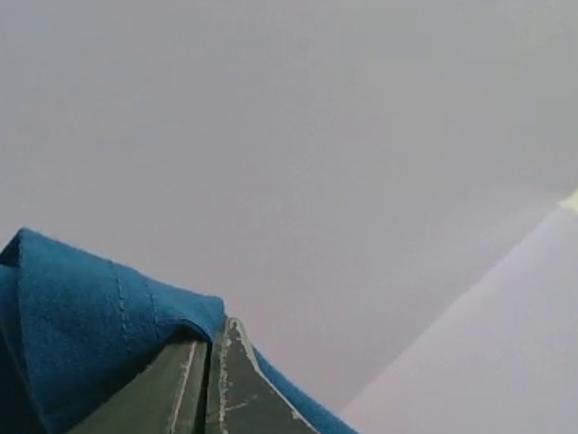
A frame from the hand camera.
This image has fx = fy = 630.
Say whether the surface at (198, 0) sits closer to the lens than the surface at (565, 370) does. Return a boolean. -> True
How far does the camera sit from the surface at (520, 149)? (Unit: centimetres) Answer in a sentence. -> It's 107.4 cm away.
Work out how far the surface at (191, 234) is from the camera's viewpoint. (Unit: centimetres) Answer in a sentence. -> It's about 88.7 cm away.
